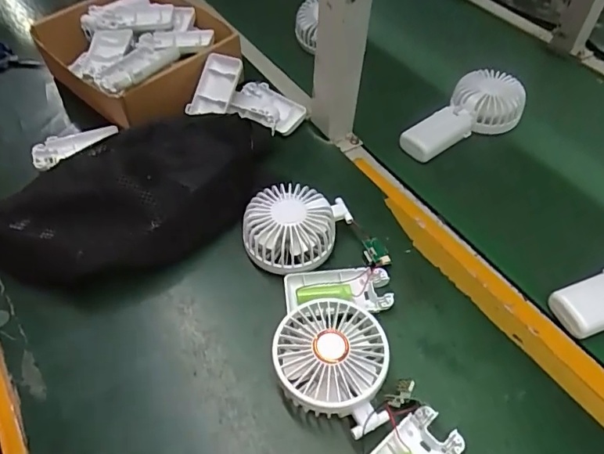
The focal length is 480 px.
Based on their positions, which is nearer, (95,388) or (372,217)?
(95,388)

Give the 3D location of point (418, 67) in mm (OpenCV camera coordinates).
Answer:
(254, -346, 1046)

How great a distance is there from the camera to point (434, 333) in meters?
0.420

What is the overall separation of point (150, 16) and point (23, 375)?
46.8 centimetres

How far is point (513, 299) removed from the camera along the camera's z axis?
1.461 ft

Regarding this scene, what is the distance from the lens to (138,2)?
651 mm

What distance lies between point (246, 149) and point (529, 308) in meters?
0.322

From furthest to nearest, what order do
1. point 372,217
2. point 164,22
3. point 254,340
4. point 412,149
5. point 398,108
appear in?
point 398,108 > point 164,22 > point 412,149 > point 372,217 > point 254,340

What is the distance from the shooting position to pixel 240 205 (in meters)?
0.467

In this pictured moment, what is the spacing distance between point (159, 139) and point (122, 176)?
0.164 ft

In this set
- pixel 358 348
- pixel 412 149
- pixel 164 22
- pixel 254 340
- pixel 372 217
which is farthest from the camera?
pixel 164 22

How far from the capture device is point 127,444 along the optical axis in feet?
1.183

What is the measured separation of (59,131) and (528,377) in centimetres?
55.6

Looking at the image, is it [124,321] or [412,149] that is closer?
[124,321]

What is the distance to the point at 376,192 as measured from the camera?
52.3 cm

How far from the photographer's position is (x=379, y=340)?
375 mm

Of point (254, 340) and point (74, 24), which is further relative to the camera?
point (74, 24)

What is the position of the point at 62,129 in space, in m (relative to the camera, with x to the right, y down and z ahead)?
(-0.285, -0.116, 0.573)

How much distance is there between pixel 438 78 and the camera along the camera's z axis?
1.083 meters

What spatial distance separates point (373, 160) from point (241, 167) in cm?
16.0

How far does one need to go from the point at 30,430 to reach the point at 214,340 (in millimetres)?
153

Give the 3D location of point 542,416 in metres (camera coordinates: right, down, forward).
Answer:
(0.191, 0.150, 0.381)

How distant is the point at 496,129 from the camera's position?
2.000 feet
